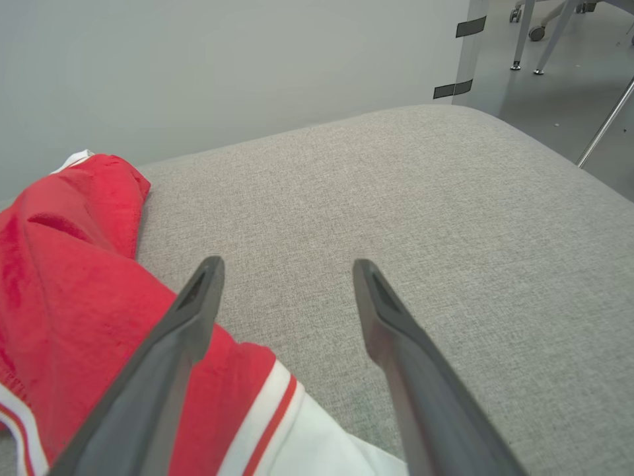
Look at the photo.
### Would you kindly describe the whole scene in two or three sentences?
A red piece of fabric with white trim lies on a grey, textured surface, with two dark gripper fingers open above it. A pale panel stands behind the surface. At the upper right, furniture legs and casters can be seen on a grey floor.

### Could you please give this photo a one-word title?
Garment

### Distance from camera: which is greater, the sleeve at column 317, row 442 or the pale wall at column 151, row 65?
The pale wall sits farther back.

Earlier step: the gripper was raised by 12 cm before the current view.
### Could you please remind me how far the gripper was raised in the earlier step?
It was raised 12 cm.

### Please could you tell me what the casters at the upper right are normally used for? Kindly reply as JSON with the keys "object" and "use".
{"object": "casters", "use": "letting furniture roll across the floor"}

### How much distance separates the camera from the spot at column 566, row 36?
1706mm, roughly.

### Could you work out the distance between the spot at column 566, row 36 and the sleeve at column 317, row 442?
That's roughly 2290mm.

